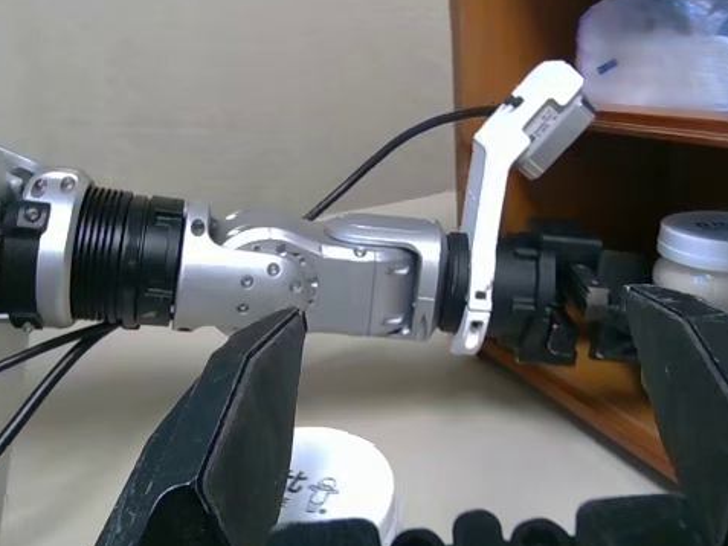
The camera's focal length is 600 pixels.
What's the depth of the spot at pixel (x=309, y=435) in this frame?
15.6 cm

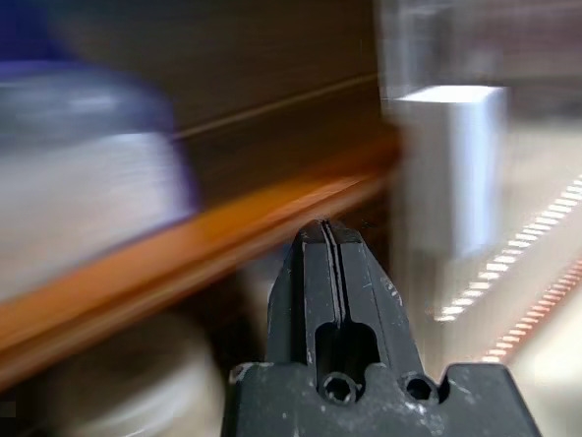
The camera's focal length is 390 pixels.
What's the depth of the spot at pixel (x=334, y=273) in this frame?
8.1 cm

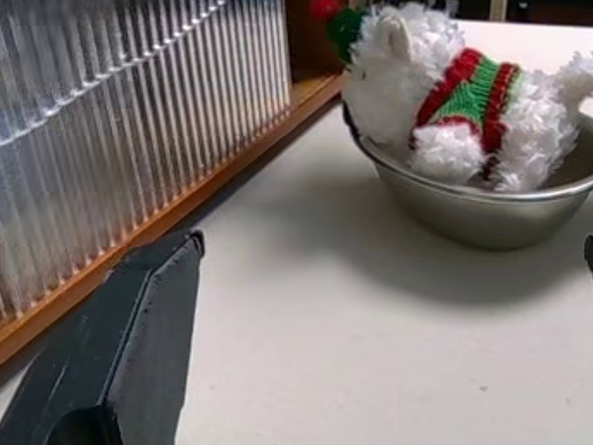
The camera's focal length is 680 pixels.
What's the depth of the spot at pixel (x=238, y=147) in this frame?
38.7 cm

